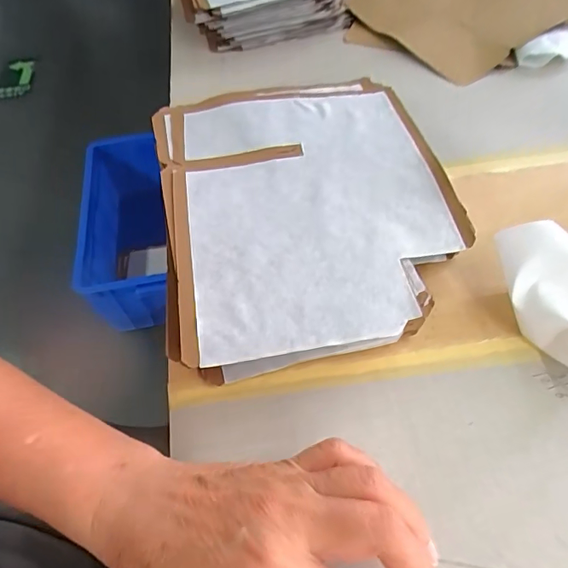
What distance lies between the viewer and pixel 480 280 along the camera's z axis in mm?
335

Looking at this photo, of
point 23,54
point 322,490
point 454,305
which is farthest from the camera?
point 23,54

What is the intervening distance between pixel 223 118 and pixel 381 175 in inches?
5.69

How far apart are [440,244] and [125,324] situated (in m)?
0.985

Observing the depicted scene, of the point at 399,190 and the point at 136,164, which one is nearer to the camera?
the point at 399,190

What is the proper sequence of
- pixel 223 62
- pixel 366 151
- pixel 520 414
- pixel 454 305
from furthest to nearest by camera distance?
pixel 223 62, pixel 366 151, pixel 454 305, pixel 520 414

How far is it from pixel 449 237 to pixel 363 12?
347 millimetres

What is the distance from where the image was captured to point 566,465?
0.842 ft

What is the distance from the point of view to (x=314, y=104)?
0.406 metres

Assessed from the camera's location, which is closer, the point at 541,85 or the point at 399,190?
the point at 399,190

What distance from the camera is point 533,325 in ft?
0.987

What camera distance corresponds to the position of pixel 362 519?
0.199 metres

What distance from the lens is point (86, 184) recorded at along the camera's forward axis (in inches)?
47.60

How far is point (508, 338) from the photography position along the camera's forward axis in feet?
1.007

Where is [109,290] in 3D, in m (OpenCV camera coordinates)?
(-0.367, 0.013, 1.025)

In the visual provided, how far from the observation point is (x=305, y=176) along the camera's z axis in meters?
0.349

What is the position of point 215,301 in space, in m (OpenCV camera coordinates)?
(-0.041, 0.011, 0.293)

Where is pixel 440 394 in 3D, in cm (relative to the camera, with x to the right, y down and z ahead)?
(9.2, 6.5, 28.6)

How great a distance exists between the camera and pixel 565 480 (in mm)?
252

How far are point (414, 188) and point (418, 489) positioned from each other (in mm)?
195

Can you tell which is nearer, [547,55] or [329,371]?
[329,371]

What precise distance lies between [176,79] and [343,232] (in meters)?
0.355

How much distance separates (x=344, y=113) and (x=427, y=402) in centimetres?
23.9
